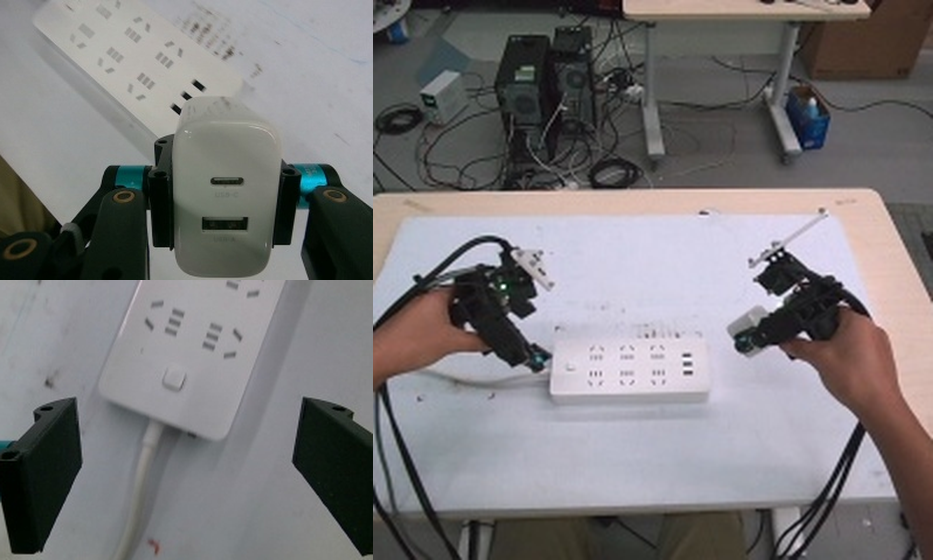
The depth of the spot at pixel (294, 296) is 23.0 cm.
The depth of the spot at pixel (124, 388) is 18.9 cm.
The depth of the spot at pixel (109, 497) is 21.6 cm.
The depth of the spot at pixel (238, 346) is 19.7 cm.
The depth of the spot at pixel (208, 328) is 19.5 cm.
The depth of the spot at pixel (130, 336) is 19.1 cm.
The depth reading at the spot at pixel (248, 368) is 19.7 cm.
